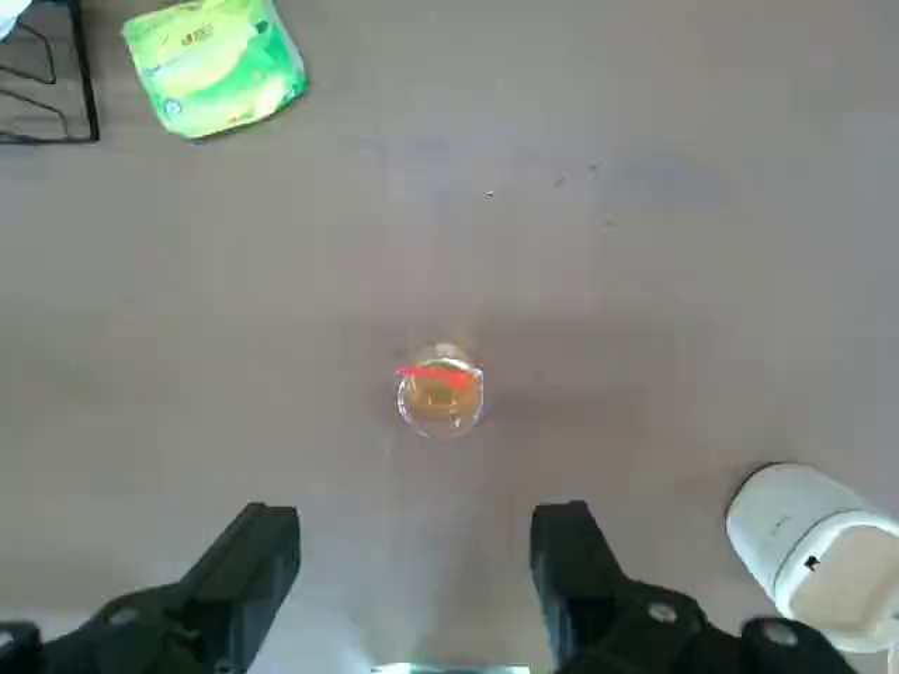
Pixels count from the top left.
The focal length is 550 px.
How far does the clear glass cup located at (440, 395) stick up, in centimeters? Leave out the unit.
8.6
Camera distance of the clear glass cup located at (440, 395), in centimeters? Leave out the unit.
55.7
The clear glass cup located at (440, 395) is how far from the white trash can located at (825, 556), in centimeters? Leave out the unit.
38.7
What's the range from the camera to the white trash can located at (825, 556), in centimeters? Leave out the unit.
49.4
